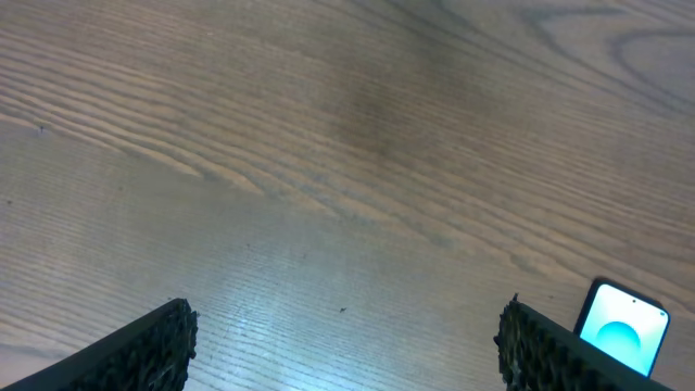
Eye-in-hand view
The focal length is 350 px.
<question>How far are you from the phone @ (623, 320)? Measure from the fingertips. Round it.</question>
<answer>The fingertips are 35 cm from the phone @ (623, 320).</answer>
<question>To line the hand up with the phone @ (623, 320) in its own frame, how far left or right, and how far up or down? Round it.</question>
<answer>The alignment correction needed for the phone @ (623, 320) in the tool frame is 25 cm right and 17 cm down.</answer>
